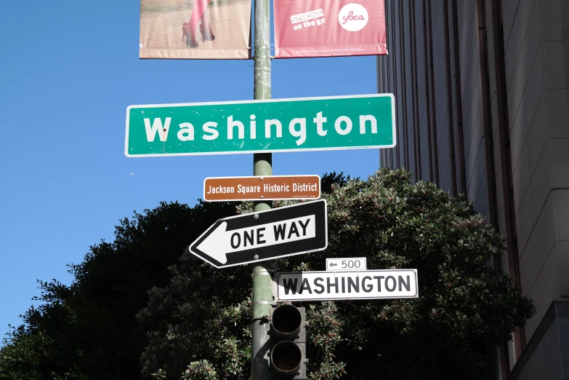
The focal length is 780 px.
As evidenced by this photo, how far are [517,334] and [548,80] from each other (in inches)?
291

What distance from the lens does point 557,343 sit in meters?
13.1

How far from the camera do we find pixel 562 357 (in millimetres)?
12961

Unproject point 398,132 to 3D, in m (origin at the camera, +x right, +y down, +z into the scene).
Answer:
(8.16, -4.13, 55.59)

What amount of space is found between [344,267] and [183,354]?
9.22 metres

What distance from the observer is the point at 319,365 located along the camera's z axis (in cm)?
1555

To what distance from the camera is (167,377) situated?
16.2 meters

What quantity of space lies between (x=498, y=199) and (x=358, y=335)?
259 inches

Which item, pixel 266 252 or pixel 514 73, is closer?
pixel 266 252

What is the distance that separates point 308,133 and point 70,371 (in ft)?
58.9

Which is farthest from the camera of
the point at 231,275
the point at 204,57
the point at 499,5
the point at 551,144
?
the point at 499,5

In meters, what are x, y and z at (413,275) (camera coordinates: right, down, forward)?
(1.19, 0.79, 7.21)

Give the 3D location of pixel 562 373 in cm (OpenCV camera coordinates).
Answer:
(461, 303, 1291)

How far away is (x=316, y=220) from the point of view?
6.50 meters

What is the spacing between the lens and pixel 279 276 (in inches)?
270

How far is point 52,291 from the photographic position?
26.4 meters

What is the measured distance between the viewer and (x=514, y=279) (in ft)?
61.6

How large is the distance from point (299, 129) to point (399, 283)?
1717mm

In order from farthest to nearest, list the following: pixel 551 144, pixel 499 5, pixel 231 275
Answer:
pixel 499 5, pixel 231 275, pixel 551 144

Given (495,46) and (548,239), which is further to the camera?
(495,46)

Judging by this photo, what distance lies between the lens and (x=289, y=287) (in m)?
6.83

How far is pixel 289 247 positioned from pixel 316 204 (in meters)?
0.43
